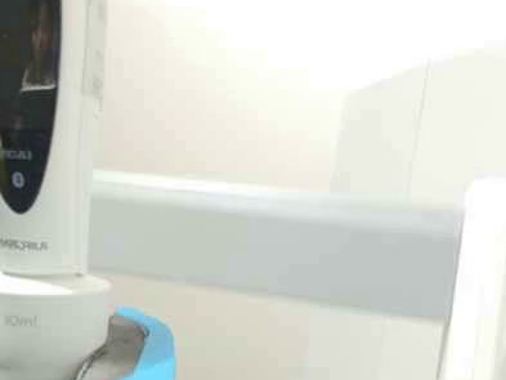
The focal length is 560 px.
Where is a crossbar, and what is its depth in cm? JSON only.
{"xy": [291, 250], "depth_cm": 26.4}
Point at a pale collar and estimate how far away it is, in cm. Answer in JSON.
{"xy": [40, 314], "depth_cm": 10.3}
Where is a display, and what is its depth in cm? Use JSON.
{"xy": [27, 81], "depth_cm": 9.8}
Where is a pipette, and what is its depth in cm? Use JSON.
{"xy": [67, 178], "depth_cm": 10.4}
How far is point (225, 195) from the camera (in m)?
0.274
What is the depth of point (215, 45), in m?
1.066
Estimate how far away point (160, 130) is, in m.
1.116
